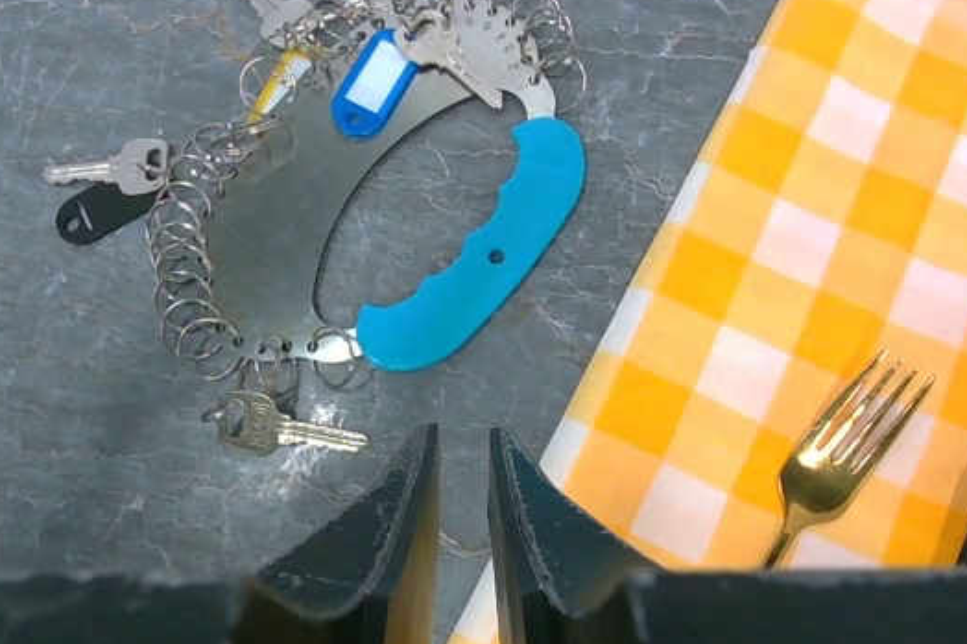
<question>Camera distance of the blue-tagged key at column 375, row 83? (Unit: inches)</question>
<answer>I'd estimate 11 inches.</answer>
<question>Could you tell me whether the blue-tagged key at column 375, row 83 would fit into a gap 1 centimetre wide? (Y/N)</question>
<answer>N</answer>
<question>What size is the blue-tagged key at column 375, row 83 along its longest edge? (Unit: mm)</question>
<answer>Somewhere around 42 millimetres.</answer>
